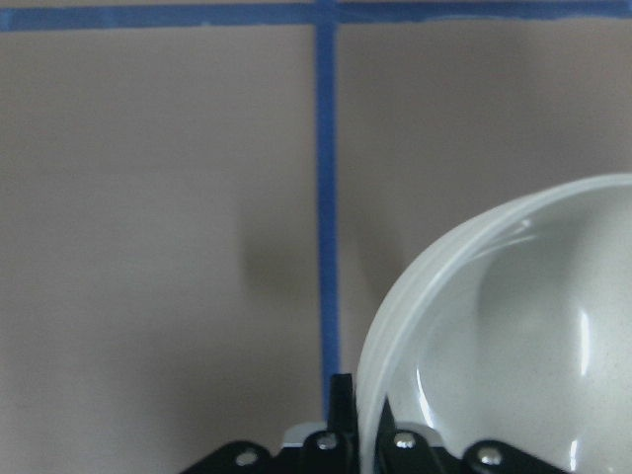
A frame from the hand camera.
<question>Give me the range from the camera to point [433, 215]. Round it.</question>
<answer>0.24 m</answer>
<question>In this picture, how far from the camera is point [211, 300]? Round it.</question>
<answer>0.23 m</answer>
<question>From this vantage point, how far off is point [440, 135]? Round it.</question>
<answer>0.24 m</answer>
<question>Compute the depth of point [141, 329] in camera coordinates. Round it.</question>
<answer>0.23 m</answer>
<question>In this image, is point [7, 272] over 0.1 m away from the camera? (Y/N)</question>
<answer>Y</answer>
